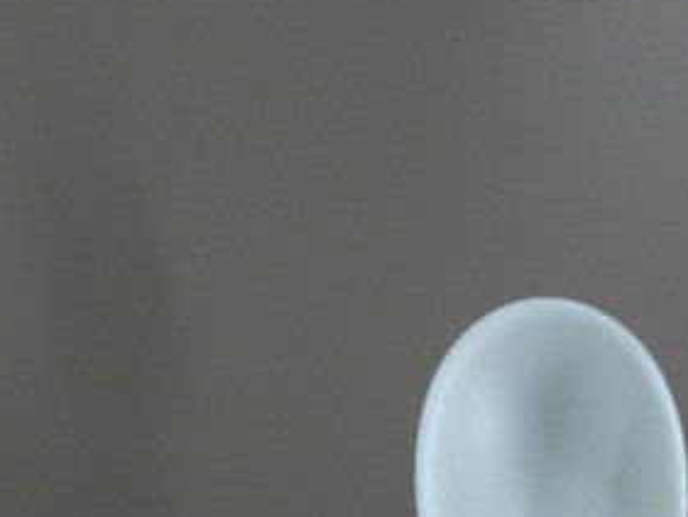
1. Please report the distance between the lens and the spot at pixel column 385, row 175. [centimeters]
32.5 centimeters
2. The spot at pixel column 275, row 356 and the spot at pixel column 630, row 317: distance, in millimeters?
98 millimeters
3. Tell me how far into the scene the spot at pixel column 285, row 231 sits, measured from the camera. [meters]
0.324 meters
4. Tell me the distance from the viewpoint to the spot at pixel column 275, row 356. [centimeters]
31.5 centimeters
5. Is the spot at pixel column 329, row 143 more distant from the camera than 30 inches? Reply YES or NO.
NO
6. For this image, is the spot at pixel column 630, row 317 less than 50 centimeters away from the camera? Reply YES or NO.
YES
